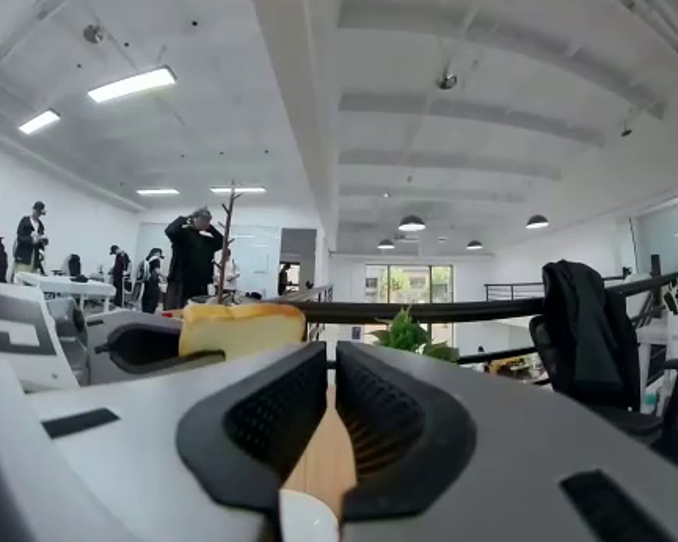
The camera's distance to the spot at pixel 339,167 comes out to 4.60 m.
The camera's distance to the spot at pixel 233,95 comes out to 2.62 m.
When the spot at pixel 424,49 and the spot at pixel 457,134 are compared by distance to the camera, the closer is the spot at pixel 424,49.
